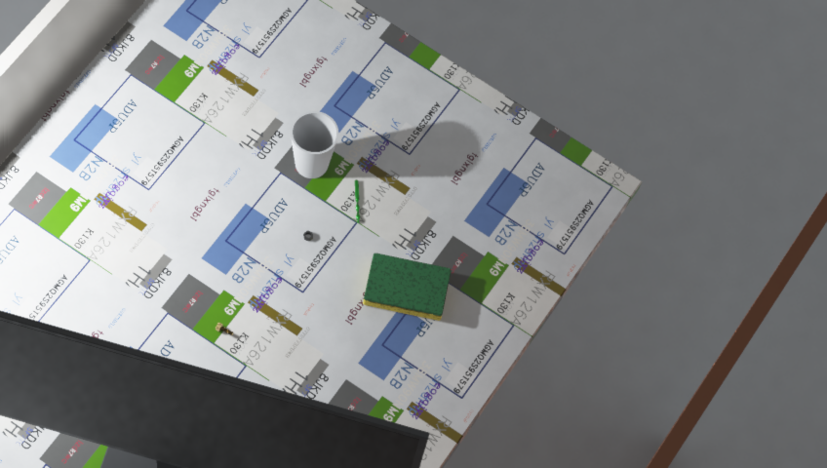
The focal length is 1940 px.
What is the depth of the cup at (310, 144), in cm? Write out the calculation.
Physical span ≈ 6.1 cm
Opposite edges: (293, 144), (334, 144)
Span in pixels = 334 − 293 = 41 px
Distance from the camera = focal length × physical span / span in pixels = 1940 × 6.1 / 41 = 288.6 cm
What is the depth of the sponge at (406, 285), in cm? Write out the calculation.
Physical span ≈ 11.3 cm
Opposite edges: (367, 278), (446, 294)
Span in pixels = √((446 − 367)² + (294 − 278)²) = 81 px
Distance from the camera = focal length × physical span / span in pixels = 1940 × 11.3 / 81 = 270.6 cm
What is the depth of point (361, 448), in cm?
221.4
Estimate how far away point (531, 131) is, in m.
2.88
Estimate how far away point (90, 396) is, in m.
2.31
